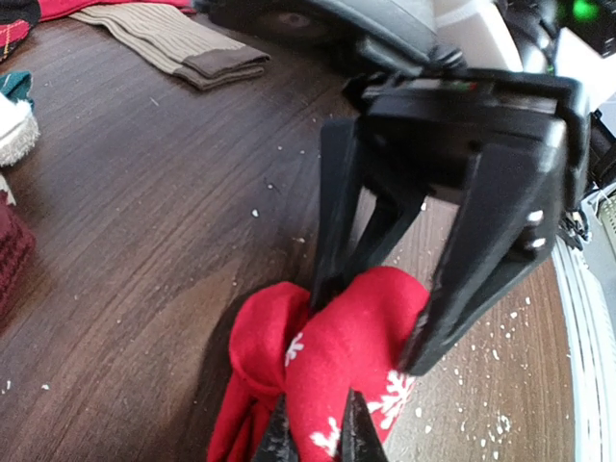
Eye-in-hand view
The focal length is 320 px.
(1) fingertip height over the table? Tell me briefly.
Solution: The drop is 2.2 cm.
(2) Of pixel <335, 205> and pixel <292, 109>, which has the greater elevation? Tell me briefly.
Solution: Pixel <335, 205> is higher.
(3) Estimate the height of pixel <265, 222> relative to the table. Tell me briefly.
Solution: Its height is 0.0 cm.
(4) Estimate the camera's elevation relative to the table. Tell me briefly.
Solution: The camera is at 11.9 cm.
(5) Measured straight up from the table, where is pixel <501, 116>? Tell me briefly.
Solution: It's 10.1 cm up.
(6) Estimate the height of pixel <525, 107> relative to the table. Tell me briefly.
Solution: It's 10.8 cm up.
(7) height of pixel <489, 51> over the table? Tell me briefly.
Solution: Its height is 11.2 cm.
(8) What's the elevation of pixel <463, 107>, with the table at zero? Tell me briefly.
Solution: It's 9.4 cm up.
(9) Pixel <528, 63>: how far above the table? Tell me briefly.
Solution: It's 11.9 cm up.
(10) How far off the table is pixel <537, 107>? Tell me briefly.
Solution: It's 11.1 cm up.
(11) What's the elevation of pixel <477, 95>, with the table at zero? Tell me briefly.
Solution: Its height is 9.9 cm.
